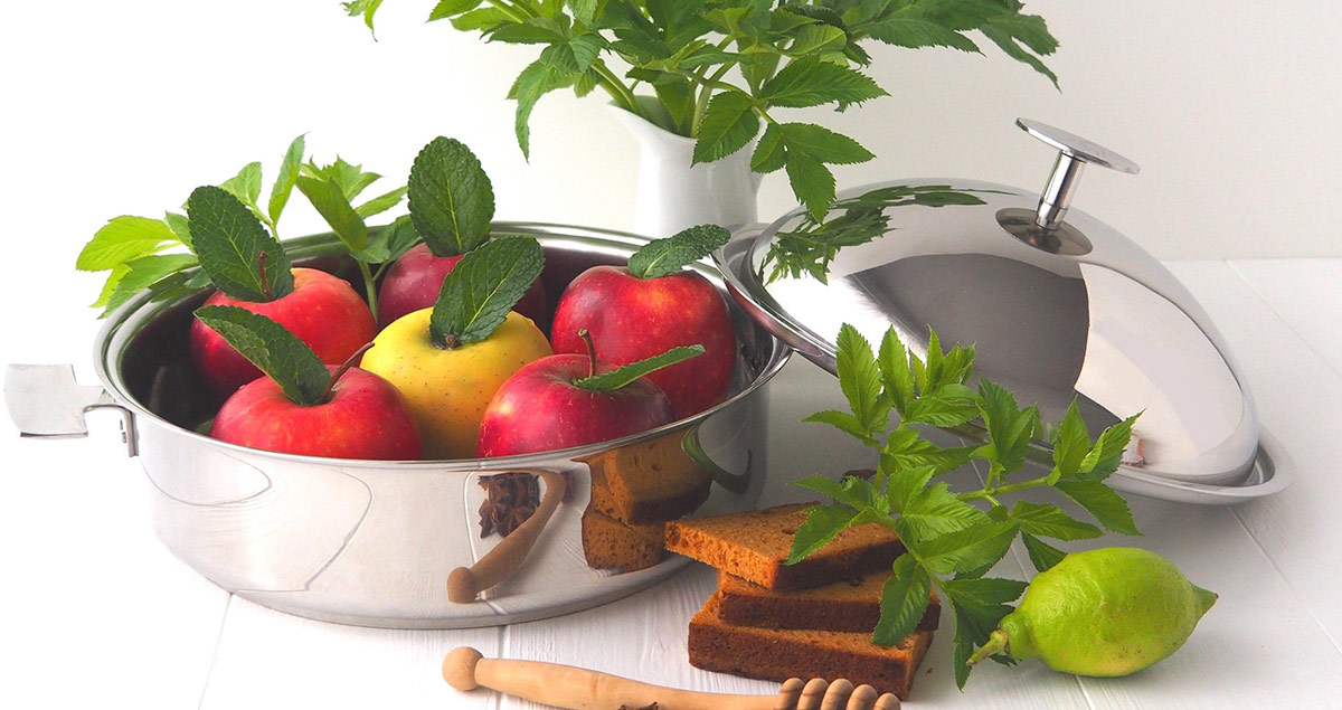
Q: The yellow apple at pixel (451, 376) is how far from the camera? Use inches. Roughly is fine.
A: Approx. 30 in
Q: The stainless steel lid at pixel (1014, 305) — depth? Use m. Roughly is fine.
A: Approx. 0.76 m
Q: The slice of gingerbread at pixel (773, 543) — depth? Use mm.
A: Approx. 701 mm
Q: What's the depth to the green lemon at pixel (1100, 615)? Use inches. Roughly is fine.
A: Approx. 26 in
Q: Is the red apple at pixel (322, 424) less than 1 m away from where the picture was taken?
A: Yes
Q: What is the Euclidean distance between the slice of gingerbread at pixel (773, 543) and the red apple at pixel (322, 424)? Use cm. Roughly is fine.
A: Approx. 17 cm
